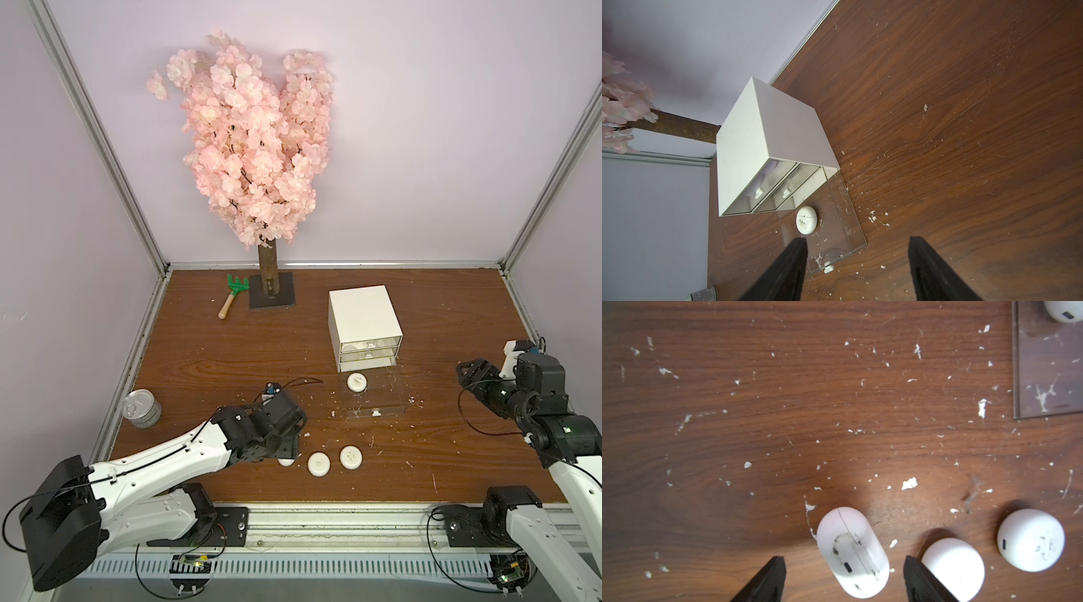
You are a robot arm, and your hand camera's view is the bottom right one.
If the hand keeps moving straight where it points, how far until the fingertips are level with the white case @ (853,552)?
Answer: 0.9 centimetres
